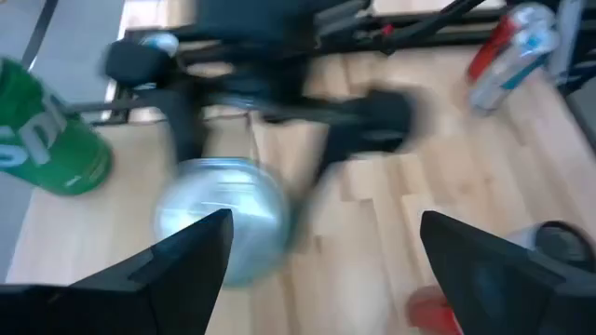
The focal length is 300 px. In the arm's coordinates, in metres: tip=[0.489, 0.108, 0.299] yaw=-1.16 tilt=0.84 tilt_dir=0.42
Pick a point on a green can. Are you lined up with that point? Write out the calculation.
Green can: at (54, 153)
Where the gripper would land if it went straight down: (313, 300)
Offset right in the picture ≈ -0.189 m
Offset up in the picture ≈ 0.078 m
Picture right, in the arm's axes = (cos(yaw), sin(yaw)) = (cos(-1.16), sin(-1.16)) = (0.399, -0.917)
Picture up, in the arm's axes = (-sin(yaw), cos(yaw)) = (0.917, 0.399)
Move = offset right × picture right + offset up × picture up = -0.189 × (0.399, -0.917) + 0.078 × (0.917, 0.399) = (-0.004, 0.204) m
Goal = tip + move = (0.489, 0.108) + (-0.004, 0.204) = (0.485, 0.312) m
Length of the move = √((-0.004)² + 0.204²) = 0.204 m
Lined up (within 0.02 m)? 0.204 ≥ 0.02, so no
